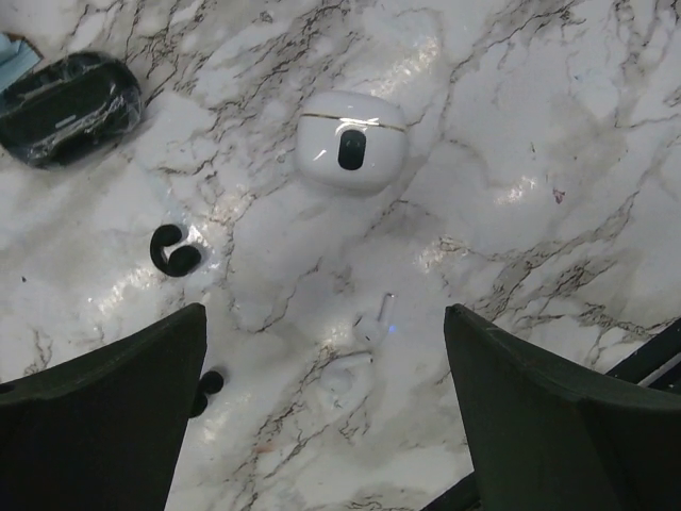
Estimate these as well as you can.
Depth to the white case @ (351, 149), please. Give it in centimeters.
19.6 cm

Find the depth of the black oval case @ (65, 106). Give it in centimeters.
18.1 cm

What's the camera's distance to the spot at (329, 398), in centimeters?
23.6 cm

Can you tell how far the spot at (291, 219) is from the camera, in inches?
8.7 in

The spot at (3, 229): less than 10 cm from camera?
No

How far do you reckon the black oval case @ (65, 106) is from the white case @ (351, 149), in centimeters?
12.8 cm

